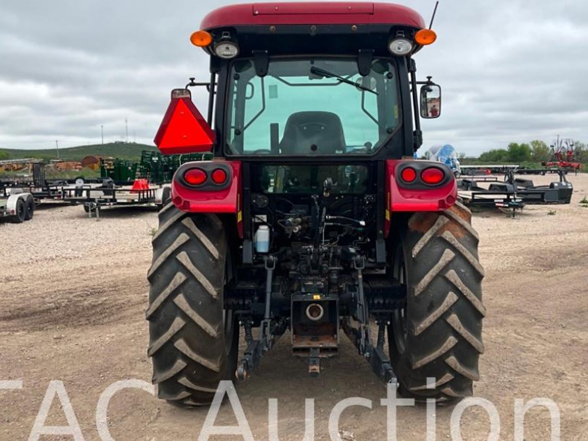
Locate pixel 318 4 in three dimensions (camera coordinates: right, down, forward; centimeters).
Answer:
(17, -149, 382)

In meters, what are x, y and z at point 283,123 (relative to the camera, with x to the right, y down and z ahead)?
(-0.07, -0.73, 4.16)

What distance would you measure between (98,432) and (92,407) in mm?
414

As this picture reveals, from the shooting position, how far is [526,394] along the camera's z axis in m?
3.97

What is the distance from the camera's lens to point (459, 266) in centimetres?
352

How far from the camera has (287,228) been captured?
4052 mm

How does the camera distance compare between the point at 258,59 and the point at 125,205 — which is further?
the point at 125,205

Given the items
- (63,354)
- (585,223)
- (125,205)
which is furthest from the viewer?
(125,205)

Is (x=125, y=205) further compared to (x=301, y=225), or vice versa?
(x=125, y=205)

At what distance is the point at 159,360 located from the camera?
3.52 m

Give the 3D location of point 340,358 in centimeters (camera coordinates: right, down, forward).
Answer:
(40, 118, 470)

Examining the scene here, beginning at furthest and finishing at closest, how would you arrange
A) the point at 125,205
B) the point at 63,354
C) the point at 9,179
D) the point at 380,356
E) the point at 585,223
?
the point at 9,179, the point at 125,205, the point at 585,223, the point at 63,354, the point at 380,356

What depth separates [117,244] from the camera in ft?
38.7

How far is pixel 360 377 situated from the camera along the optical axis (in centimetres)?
428

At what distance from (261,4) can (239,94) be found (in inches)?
26.5

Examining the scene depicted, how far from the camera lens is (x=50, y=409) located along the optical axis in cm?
381

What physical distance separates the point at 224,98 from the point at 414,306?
206cm

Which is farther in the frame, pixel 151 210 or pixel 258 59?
pixel 151 210

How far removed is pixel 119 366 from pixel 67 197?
15371 millimetres

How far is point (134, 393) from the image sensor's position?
4038mm

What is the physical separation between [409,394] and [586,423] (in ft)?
3.67

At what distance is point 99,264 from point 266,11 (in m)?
6.78

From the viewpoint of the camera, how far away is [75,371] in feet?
14.9
